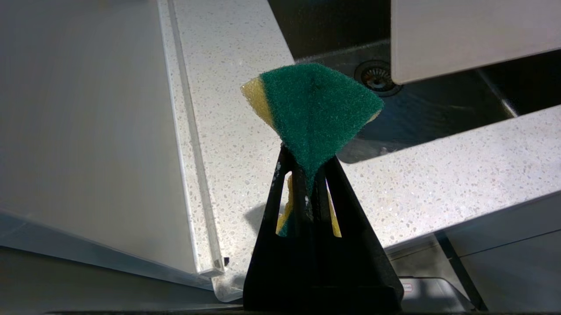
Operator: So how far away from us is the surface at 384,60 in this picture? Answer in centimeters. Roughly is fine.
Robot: Roughly 72 cm
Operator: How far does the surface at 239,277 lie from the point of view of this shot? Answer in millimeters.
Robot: Roughly 284 mm
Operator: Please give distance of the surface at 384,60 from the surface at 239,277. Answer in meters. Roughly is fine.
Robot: Roughly 0.65 m
